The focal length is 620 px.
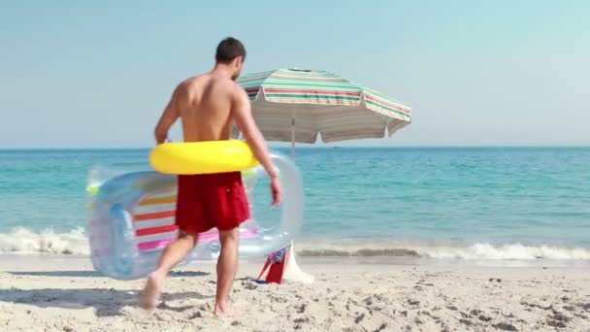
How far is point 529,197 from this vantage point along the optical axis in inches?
602

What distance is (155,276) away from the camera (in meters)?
3.06

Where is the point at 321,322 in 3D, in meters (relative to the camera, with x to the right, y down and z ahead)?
(0.15, 0.86, 3.42)

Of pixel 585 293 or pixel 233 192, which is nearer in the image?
pixel 233 192

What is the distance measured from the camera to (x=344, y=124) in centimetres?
571

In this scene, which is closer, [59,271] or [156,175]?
[156,175]

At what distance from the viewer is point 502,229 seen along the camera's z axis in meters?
10.3

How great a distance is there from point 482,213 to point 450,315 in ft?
30.5

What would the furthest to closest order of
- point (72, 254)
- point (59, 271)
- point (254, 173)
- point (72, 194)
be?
point (72, 194) → point (72, 254) → point (59, 271) → point (254, 173)

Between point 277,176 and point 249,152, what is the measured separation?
0.65 ft

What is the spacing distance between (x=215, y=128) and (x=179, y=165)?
0.27m

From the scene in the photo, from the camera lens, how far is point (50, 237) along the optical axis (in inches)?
369

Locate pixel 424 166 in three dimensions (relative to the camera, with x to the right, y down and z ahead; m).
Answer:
(6.55, 0.02, 31.44)

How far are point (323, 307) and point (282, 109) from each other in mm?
2033

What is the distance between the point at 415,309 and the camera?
148 inches

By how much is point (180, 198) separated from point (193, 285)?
1.59 metres

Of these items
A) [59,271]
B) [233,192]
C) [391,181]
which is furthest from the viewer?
[391,181]

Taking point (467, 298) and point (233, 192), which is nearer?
point (233, 192)

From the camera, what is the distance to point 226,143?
317 centimetres

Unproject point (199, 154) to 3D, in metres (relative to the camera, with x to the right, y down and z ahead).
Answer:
(-0.48, -0.06, 3.11)

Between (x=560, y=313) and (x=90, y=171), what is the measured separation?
2938 millimetres

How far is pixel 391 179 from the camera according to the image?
22.0 metres

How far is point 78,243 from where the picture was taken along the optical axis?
8.84m
